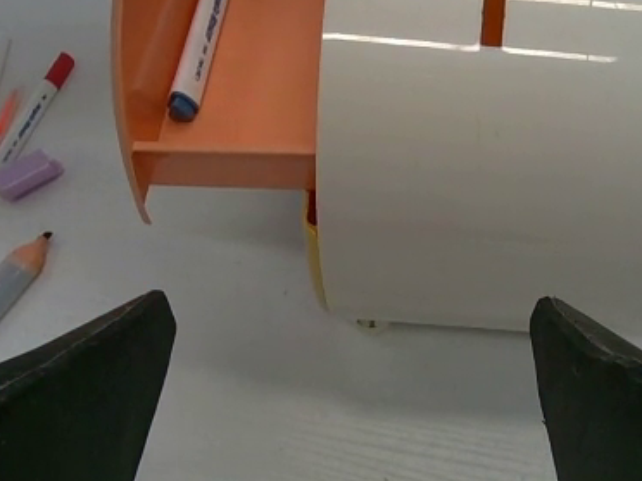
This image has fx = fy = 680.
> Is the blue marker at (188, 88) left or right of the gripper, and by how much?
left by 7.2 centimetres
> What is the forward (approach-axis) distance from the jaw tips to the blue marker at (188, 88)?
approx. 13.9 centimetres
